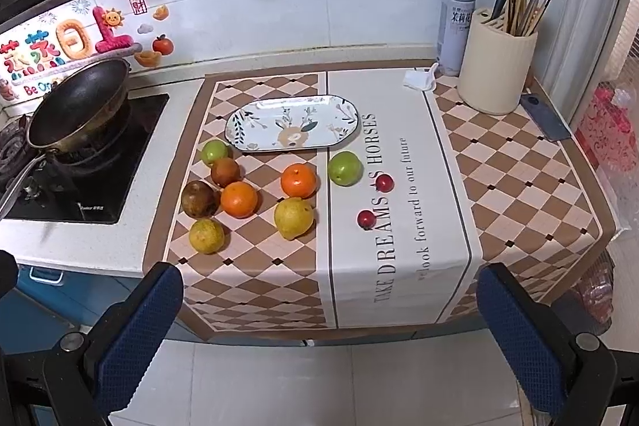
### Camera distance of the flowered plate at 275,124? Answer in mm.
That's 748 mm.

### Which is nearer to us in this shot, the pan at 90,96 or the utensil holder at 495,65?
The nearer one is the utensil holder.

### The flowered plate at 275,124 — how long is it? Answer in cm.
About 28.0 cm.

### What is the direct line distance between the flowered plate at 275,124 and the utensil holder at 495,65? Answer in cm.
Roughly 48.0 cm.

